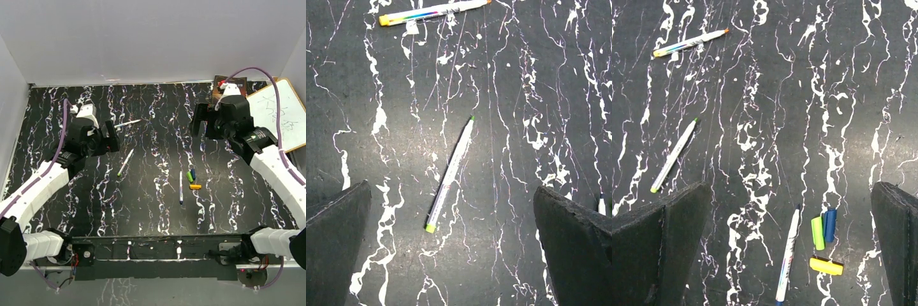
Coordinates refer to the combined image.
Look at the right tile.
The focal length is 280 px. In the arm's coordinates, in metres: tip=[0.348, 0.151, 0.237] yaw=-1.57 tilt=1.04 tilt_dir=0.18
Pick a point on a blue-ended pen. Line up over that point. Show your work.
Blue-ended pen: pixel (788, 254)
Spot straight below the gripper: (844, 190)
Gap right in the picture: about -0.075 m
Gap up in the picture: about -0.082 m
Picture right, in the arm's axes = (cos(yaw), sin(yaw)) = (cos(-1.57), sin(-1.57)) = (0.001, -1.000)
Picture up, in the arm's axes = (-sin(yaw), cos(yaw)) = (1.000, 0.001)
Move = gap right * picture right + gap up * picture up = -0.075 * (0.001, -1.000) + (-0.082) * (1.000, 0.001) = (-0.082, 0.075) m
New position = tip + move = (0.348, 0.151) + (-0.082, 0.075) = (0.266, 0.226) m
Distance to move = sqrt((-0.082)^2 + 0.075^2) = 0.111 m
Already lined up (within 0.02 m)? 0.111 >= 0.02, so no
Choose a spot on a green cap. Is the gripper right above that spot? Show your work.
Green cap: pixel (817, 232)
Spot straight below the gripper: (844, 190)
Gap right in the picture: about -0.035 m
Gap up in the picture: about -0.054 m
Picture right, in the arm's axes = (cos(yaw), sin(yaw)) = (cos(-1.57), sin(-1.57)) = (0.001, -1.000)
Picture up, in the arm's axes = (-sin(yaw), cos(yaw)) = (1.000, 0.001)
Move = gap right * picture right + gap up * picture up = -0.035 * (0.001, -1.000) + (-0.054) * (1.000, 0.001) = (-0.054, 0.035) m
New position = tip + move = (0.348, 0.151) + (-0.054, 0.035) = (0.294, 0.186) m
Distance to move = sqrt((-0.054)^2 + 0.035^2) = 0.064 m
Lined up (within 0.02 m)? 0.064 >= 0.02, so no
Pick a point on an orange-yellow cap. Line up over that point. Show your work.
Orange-yellow cap: pixel (826, 266)
Spot straight below the gripper: (844, 190)
Gap right in the picture: about -0.024 m
Gap up in the picture: about -0.095 m
Picture right, in the arm's axes = (cos(yaw), sin(yaw)) = (cos(-1.57), sin(-1.57)) = (0.001, -1.000)
Picture up, in the arm's axes = (-sin(yaw), cos(yaw)) = (1.000, 0.001)
Move = gap right * picture right + gap up * picture up = -0.024 * (0.001, -1.000) + (-0.095) * (1.000, 0.001) = (-0.095, 0.024) m
New position = tip + move = (0.348, 0.151) + (-0.095, 0.024) = (0.253, 0.175) m
Distance to move = sqrt((-0.095)^2 + 0.024^2) = 0.098 m
Already lined up (within 0.02 m)? 0.098 >= 0.02, so no
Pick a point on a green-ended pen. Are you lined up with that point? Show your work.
Green-ended pen: pixel (673, 155)
Spot straight below the gripper: (844, 190)
Gap right in the picture: about -0.260 m
Gap up in the picture: about 0.054 m
Picture right, in the arm's axes = (cos(yaw), sin(yaw)) = (cos(-1.57), sin(-1.57)) = (0.001, -1.000)
Picture up, in the arm's axes = (-sin(yaw), cos(yaw)) = (1.000, 0.001)
Move = gap right * picture right + gap up * picture up = -0.260 * (0.001, -1.000) + 0.054 * (1.000, 0.001) = (0.054, 0.260) m
New position = tip + move = (0.348, 0.151) + (0.054, 0.260) = (0.402, 0.411) m
Distance to move = sqrt(0.054^2 + 0.260^2) = 0.266 m
Lined up (within 0.02 m)? 0.266 >= 0.02, so no
